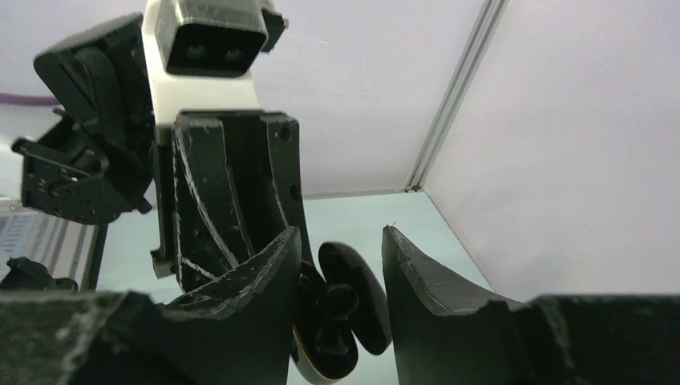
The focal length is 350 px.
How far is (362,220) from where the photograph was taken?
2.563ft

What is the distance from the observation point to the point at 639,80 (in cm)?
46.1

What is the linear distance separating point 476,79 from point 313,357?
0.729 m

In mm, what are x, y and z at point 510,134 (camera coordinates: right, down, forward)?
(321, -114, 658)

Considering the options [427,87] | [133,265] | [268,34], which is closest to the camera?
[268,34]

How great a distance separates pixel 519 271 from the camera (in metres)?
0.657

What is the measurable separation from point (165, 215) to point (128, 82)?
10.0cm

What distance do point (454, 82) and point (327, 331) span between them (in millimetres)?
735

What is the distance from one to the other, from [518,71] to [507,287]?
416 millimetres

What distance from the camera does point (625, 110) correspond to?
0.478 m

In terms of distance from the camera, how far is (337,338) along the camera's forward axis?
0.138m

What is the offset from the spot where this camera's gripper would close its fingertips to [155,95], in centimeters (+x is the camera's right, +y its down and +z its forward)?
(-9.1, -6.6, 1.8)

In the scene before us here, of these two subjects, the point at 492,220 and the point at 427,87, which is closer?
the point at 492,220

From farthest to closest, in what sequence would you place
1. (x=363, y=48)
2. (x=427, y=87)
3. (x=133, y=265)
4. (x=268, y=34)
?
(x=427, y=87), (x=363, y=48), (x=133, y=265), (x=268, y=34)

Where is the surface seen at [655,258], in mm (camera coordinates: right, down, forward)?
(418, 86, 456)

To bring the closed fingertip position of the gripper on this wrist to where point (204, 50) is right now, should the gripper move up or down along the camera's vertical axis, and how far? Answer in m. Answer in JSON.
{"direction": "up", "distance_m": 0.083}

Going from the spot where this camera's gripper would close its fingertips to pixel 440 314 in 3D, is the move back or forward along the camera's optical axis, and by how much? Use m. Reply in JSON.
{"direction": "back", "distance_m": 0.088}

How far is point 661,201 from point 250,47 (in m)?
0.547

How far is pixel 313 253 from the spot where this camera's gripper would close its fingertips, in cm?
54.0

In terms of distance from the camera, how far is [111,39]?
20.5cm

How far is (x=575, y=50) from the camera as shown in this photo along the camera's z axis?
53.4 cm

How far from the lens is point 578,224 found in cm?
54.8

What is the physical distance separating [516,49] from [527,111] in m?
0.120

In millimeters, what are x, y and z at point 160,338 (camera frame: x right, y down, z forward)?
(-22, 18, 41)

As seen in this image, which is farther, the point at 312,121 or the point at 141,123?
the point at 312,121

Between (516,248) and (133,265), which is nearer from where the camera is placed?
(133,265)

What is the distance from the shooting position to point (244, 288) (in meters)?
0.081
